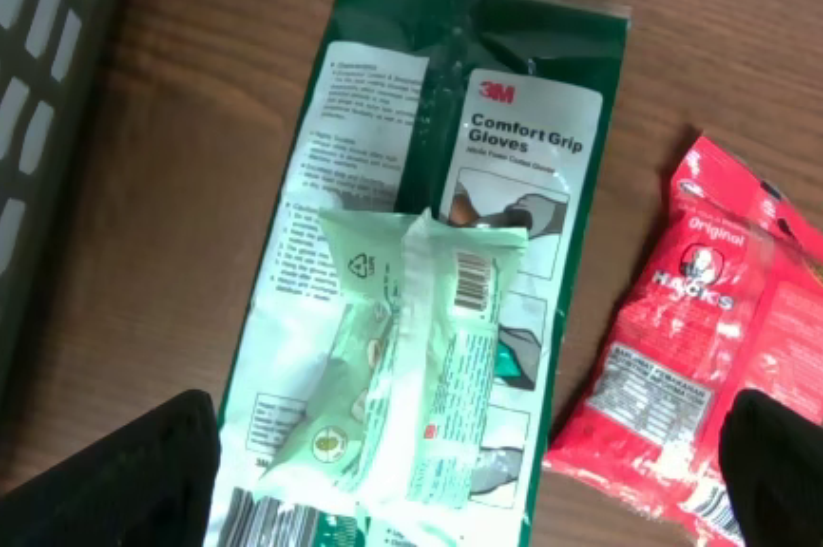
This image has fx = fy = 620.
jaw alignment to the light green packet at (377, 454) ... left 1.2 inches, down 4.0 inches
